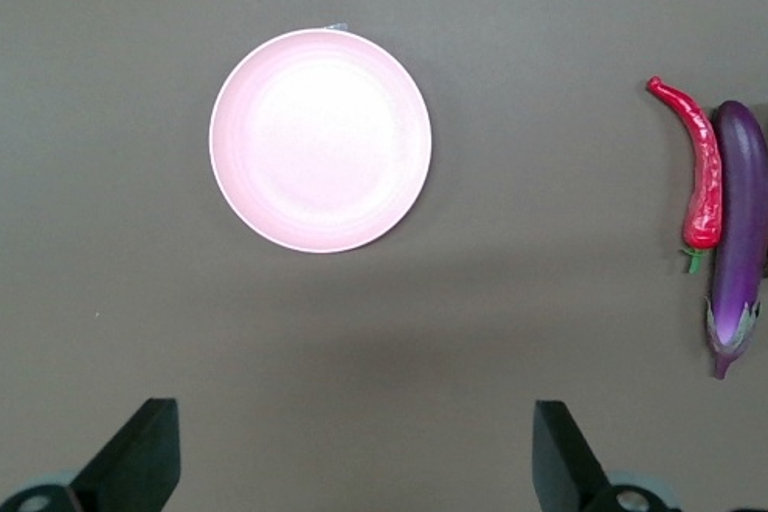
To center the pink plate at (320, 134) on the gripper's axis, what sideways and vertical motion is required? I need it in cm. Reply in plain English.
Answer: To center the pink plate at (320, 134) on the tool axis, the gripper moves 5.9 centimeters left and 7.6 centimeters up.
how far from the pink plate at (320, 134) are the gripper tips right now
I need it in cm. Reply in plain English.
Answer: The separation between the fingertips and the pink plate at (320, 134) measures 40.2 centimeters.
